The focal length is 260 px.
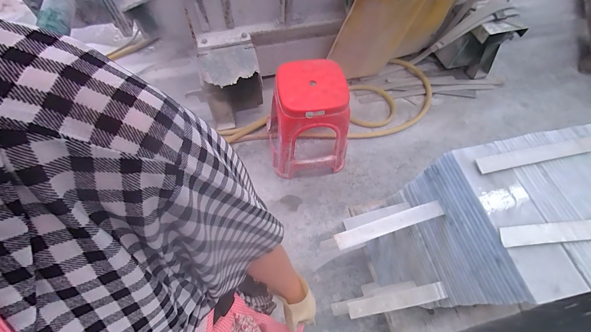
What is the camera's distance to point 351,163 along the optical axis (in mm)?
1447

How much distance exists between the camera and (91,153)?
4.62 inches

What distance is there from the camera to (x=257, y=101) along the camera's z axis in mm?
1471

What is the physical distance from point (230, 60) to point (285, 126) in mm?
453

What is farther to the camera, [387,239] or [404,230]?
[387,239]

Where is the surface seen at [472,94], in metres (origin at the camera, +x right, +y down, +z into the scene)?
(1.212, -0.491, 1.762)

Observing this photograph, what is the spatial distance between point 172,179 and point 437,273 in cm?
71.0

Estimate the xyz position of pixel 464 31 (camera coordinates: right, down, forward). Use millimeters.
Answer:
(1032, -826, 1571)

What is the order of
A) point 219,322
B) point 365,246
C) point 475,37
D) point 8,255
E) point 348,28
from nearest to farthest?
point 8,255 → point 219,322 → point 365,246 → point 348,28 → point 475,37

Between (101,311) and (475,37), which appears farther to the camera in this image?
(475,37)

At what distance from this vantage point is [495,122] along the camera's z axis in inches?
64.29

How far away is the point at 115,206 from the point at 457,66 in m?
2.225

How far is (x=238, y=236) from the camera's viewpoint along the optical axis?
0.254m

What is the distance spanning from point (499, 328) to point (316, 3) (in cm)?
149.5

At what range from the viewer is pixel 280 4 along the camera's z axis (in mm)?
1225

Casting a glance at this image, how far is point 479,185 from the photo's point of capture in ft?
1.752

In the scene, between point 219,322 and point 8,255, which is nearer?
point 8,255

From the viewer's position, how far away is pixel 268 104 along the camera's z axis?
1.512 metres

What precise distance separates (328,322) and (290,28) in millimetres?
1402

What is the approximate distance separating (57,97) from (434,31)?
2.129m

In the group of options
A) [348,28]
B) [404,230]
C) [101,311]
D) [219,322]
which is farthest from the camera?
[348,28]

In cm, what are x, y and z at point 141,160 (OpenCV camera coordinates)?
(-7.7, -0.3, 12.8)

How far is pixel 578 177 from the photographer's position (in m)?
0.547
